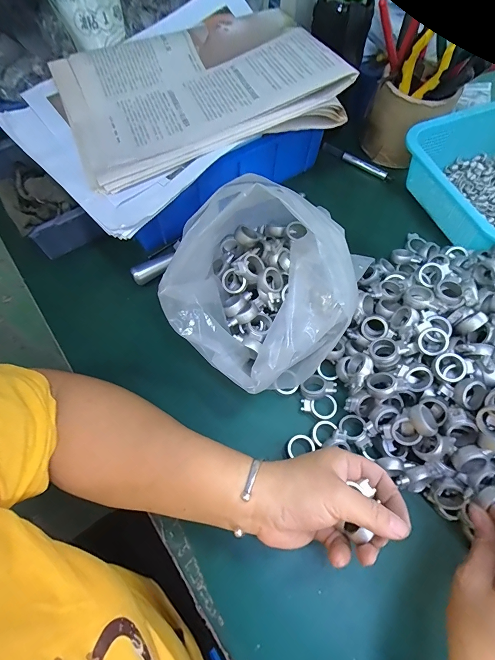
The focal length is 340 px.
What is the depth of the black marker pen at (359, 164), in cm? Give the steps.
Edges: (322, 145), (389, 178)
True span across the line of sight ≈ 10.6 cm
Apparent span = √((389 - 322)² + (178 - 145)²) = 75 px
Distance from the camera = focal length · true span / apparent span = 340 · 10.6 / 75 = 48.1 cm
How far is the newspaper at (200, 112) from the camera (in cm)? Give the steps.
Edges: (80, 160), (352, 67)
True span across the line of sight ≈ 30.6 cm
Apparent span = √((352 - 80)² + (160 - 67)²) = 287 px
Distance from the camera = focal length · true span / apparent span = 340 · 30.6 / 287 = 36.3 cm
